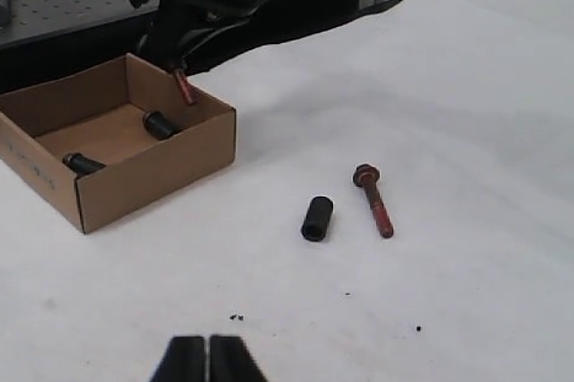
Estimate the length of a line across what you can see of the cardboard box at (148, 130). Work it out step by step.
Real span ≈ 17.7 cm
Endpoints: (16, 172), (230, 105)
Span in pixels = √((230 − 16)² + (172 − 105)²) = 224 px
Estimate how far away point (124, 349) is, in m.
0.348
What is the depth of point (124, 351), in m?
0.347
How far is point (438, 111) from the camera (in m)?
0.565
